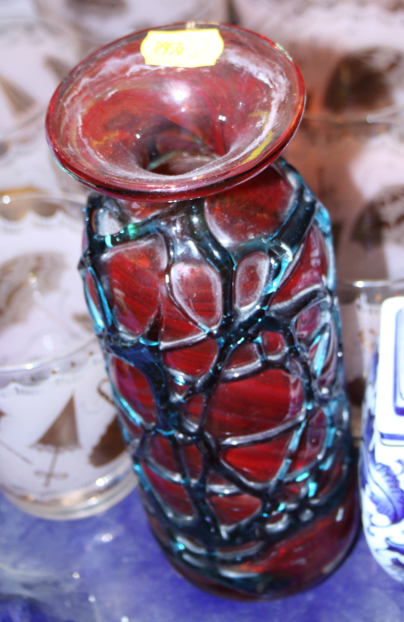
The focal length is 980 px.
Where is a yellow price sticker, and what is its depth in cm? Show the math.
Pixel: (183, 48)
Endpoints: (140, 49), (224, 46)
Span in pixels = sqrt((224 - 140)^2 + (49 - 46)^2) = 84 px
Real span: about 2.2 cm
Depth = focal length * real span / span in pixels = 980 * 2.2 / 84 = 25.7 cm
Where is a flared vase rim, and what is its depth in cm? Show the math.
Pixel: (174, 181)
Endpoints: (53, 153), (301, 118)
Span in pixels = sqrt((301 - 53)^2 + (153 - 118)^2) = 250 px
Real span: about 5.9 cm
Depth = focal length * real span / span in pixels = 980 * 5.9 / 250 = 23.1 cm
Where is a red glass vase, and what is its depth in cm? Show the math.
Pixel: (216, 306)
Endpoints: (160, 32), (273, 593)
Span in pixels = sqrt((273 - 160)^2 + (593 - 32)^2) = 572 px
Real span: about 15.0 cm
Depth = focal length * real span / span in pixels = 980 * 15.0 / 572 = 25.7 cm
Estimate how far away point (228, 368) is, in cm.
25.5
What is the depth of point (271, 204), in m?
0.248
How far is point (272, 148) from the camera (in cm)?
23.0
